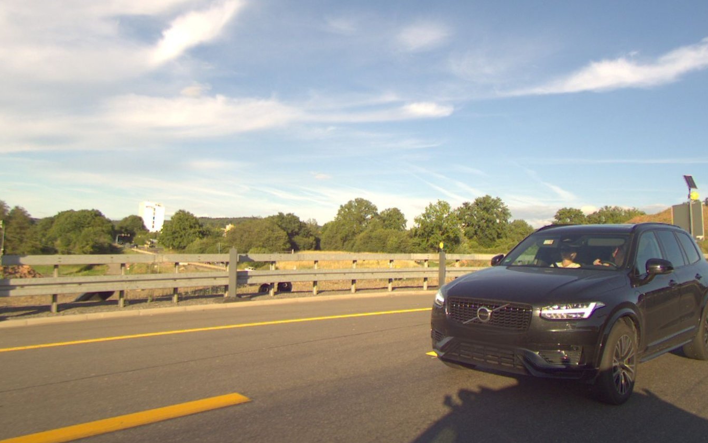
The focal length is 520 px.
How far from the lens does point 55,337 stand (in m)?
7.46

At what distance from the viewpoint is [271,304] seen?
1204 centimetres

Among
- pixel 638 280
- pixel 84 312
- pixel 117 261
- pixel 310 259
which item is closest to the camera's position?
pixel 638 280

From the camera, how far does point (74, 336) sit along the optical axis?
7591 mm

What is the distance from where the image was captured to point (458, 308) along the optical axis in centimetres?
575

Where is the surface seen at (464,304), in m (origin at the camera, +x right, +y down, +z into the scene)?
(1.19, 0.87, 5.70)

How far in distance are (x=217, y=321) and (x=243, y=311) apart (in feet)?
4.64

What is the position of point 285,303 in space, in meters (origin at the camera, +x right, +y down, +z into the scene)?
(-1.66, 1.89, 12.33)

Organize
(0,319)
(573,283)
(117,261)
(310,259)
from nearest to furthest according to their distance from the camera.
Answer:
(573,283)
(0,319)
(117,261)
(310,259)

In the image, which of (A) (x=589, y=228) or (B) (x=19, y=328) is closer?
(A) (x=589, y=228)

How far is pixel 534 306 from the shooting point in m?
5.10

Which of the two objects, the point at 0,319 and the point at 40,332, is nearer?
the point at 40,332

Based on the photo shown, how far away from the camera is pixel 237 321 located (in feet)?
30.4

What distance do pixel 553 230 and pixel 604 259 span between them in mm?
766

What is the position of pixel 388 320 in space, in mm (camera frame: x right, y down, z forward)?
(637, 1796, 9818)

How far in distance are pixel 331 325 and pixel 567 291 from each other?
15.8ft

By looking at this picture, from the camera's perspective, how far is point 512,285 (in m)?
5.39

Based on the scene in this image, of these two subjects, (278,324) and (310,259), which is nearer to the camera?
(278,324)

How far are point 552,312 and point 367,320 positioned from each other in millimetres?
5188

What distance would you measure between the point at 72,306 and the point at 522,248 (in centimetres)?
863

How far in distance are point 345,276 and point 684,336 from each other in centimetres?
919

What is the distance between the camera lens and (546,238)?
6974mm

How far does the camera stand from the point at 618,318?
16.1 ft
